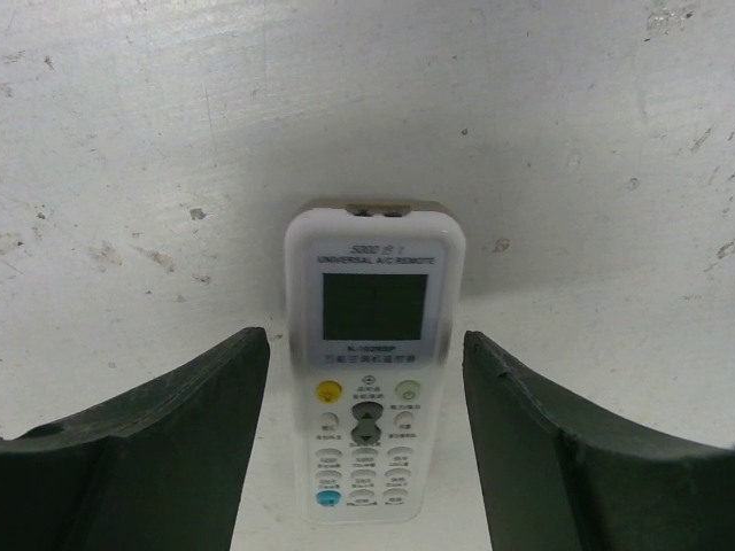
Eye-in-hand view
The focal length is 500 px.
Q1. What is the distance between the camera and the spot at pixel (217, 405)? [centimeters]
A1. 10.6cm.

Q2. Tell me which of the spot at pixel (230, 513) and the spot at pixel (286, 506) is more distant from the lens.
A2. That would be the spot at pixel (286, 506).

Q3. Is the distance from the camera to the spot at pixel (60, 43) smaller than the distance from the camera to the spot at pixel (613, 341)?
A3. yep

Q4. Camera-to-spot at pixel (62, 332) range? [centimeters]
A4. That's 16.9cm.

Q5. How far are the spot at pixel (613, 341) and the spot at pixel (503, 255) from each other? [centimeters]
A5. The distance is about 6.0cm.

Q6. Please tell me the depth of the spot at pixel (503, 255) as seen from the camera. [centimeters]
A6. 16.1cm.

